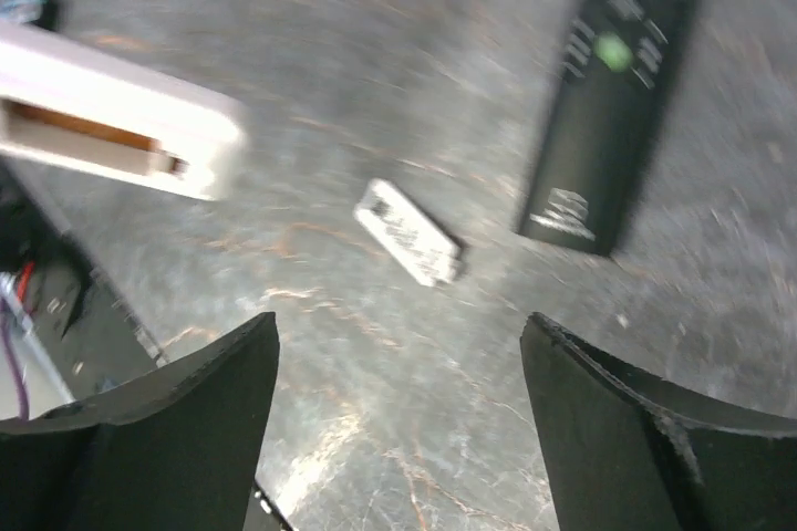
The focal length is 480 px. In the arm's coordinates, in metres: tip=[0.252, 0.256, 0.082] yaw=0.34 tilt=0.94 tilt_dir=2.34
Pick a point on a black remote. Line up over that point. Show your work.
Black remote: pixel (627, 32)
Going straight down, the gripper lands at: (483, 295)
Gap right in the picture ~ 0.057 m
Gap up in the picture ~ 0.096 m
Picture right, in the arm's axes = (cos(yaw), sin(yaw)) = (cos(0.34), sin(0.34)) = (0.943, 0.333)
Picture up, in the arm's axes = (-sin(yaw), cos(yaw)) = (-0.333, 0.943)
Move = gap right * picture right + gap up * picture up = 0.057 * (0.943, 0.333) + 0.096 * (-0.333, 0.943) = (0.022, 0.110) m
Target = tip + move = (0.252, 0.256) + (0.022, 0.110) = (0.274, 0.366) m
Length of the move = sqrt(0.022**2 + 0.110**2) = 0.112 m
Already lined up (within 0.02 m)? 0.112 >= 0.02, so no
